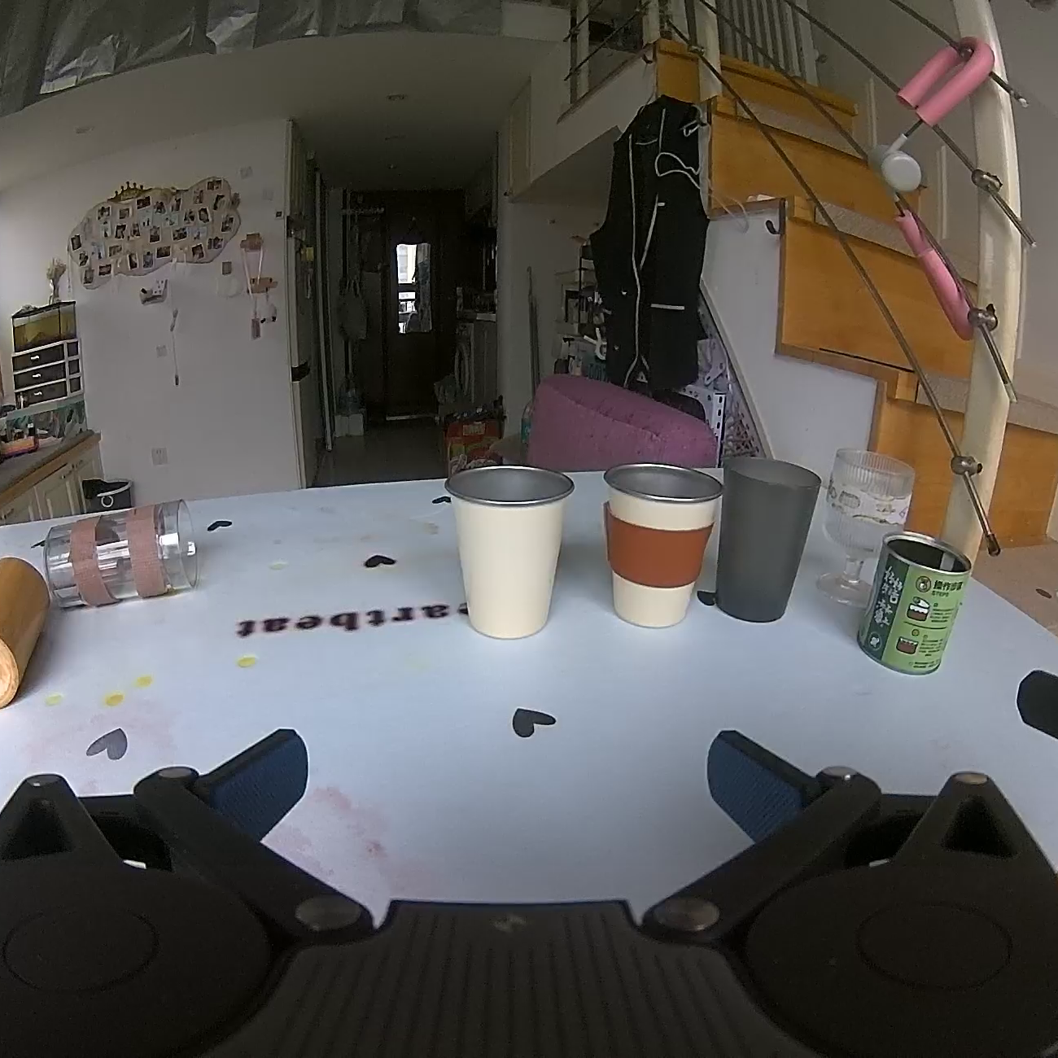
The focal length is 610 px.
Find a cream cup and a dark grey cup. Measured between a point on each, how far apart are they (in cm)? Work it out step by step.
Cream cup: at (509, 550), depth ~ 37.8 cm
Dark grey cup: at (766, 538), depth ~ 40.3 cm
Offset across the image ~ 18.2 cm
Depth offset = 40.3 - 37.8 = 2.5 cm
Distance = sqrt(offset across the image**2 + depth offset**2) = sqrt(18.2**2 + 2.5**2) = 18.4 cm
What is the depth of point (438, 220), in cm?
378.9
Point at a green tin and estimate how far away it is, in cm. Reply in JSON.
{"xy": [914, 601], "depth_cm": 34.8}
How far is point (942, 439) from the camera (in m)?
0.64
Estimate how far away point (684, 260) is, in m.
1.00
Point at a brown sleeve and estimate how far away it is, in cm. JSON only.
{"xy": [660, 544], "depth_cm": 39.1}
